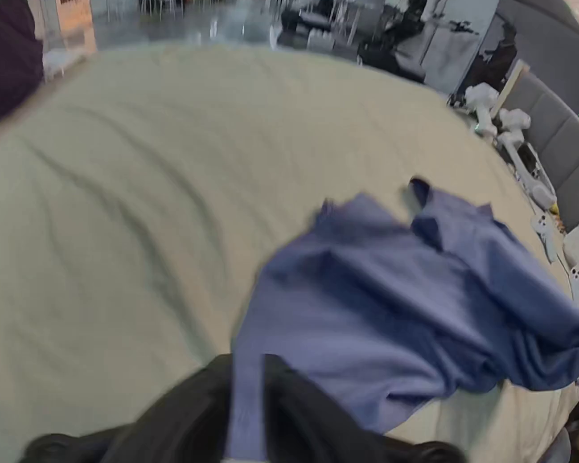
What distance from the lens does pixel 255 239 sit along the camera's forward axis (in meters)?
0.246

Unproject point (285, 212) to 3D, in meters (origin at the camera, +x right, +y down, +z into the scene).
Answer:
(-0.004, -0.021, 0.275)

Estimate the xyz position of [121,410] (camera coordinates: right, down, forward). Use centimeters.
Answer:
(-12.2, 13.6, 12.8)

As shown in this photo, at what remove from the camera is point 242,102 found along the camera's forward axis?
40.9cm

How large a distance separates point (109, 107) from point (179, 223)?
32.5 centimetres

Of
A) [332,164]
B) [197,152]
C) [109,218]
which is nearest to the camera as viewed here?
[109,218]

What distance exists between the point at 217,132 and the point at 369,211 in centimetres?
23.4

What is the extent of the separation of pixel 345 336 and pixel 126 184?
280 mm

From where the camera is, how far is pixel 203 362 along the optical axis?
16.9cm

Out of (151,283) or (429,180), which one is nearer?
(151,283)

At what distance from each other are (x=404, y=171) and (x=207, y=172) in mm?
309

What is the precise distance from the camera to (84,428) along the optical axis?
10.7cm

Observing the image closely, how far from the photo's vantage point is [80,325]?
154 mm

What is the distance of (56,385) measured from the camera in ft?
0.384

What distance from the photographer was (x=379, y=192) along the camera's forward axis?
1.107 feet

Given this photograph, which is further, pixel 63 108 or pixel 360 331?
pixel 63 108

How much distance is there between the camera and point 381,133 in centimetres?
45.0

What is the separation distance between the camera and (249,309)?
0.200 metres

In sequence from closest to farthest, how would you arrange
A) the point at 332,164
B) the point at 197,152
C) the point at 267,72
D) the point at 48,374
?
the point at 48,374
the point at 197,152
the point at 332,164
the point at 267,72

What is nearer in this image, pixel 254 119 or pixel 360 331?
pixel 360 331

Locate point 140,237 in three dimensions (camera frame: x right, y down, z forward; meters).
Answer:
(-0.144, 0.004, 0.217)

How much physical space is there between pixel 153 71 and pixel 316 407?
0.664 metres

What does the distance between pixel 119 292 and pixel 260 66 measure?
608 mm
